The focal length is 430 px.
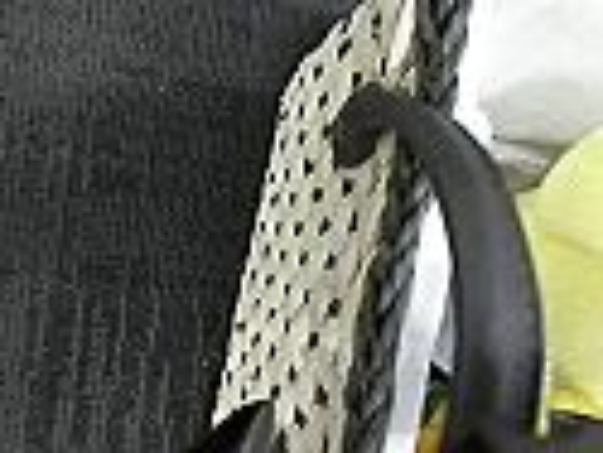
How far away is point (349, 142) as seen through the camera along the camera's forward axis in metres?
0.147

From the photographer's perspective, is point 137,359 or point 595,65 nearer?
point 595,65

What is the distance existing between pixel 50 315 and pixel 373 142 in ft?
0.664

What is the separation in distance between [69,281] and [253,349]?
0.356 ft

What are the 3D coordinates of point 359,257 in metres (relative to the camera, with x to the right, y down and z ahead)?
(0.019, 0.010, 0.140)

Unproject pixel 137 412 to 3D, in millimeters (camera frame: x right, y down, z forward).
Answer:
(-95, 108, 254)

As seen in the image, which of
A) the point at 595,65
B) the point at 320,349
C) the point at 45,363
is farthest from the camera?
the point at 45,363

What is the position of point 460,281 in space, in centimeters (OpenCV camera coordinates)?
(2.8, 1.0, 7.4)

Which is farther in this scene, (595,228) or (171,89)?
(171,89)

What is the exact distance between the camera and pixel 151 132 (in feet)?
0.855

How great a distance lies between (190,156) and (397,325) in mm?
193

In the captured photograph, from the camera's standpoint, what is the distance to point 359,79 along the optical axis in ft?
0.586

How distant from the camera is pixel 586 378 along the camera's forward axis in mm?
161

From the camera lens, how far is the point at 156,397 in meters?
0.257

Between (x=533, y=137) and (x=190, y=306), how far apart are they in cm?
23.7

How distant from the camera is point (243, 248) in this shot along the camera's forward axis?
277 mm

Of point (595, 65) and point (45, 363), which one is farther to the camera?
point (45, 363)

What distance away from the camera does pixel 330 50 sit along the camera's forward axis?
8.20 inches

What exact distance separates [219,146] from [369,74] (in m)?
0.134

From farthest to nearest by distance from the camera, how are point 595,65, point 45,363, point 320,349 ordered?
point 45,363, point 595,65, point 320,349

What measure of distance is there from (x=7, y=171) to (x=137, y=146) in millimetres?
65

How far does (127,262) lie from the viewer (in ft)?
0.834

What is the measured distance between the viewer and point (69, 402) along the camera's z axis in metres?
0.242
